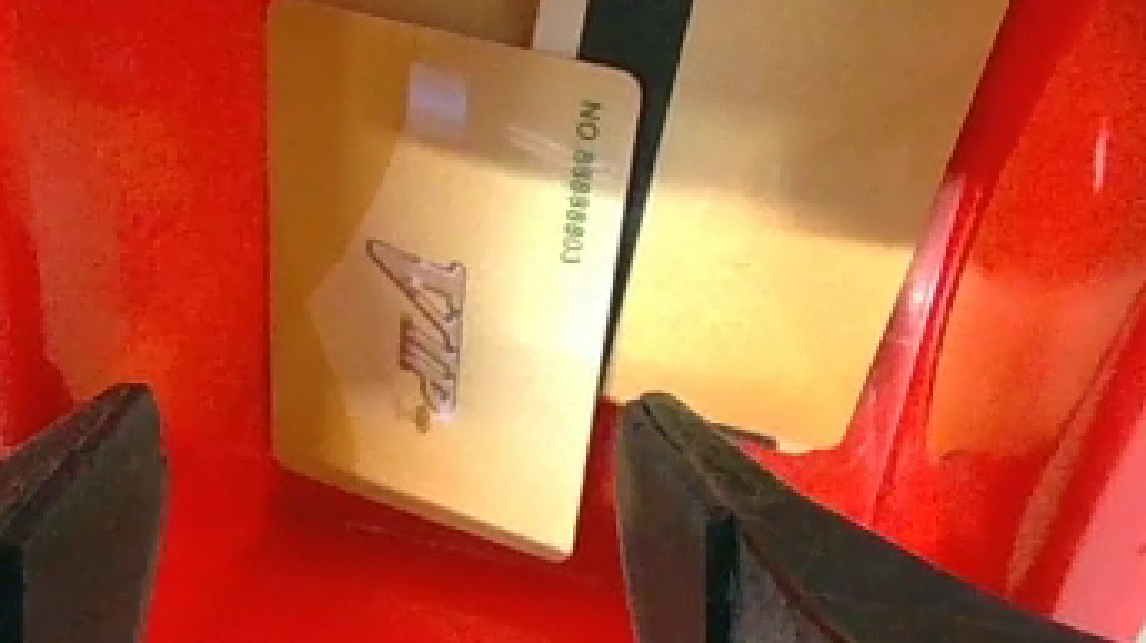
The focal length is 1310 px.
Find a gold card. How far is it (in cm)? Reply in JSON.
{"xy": [448, 171], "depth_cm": 18.1}
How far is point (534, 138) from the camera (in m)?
0.174
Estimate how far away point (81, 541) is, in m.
0.118
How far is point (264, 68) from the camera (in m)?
0.182
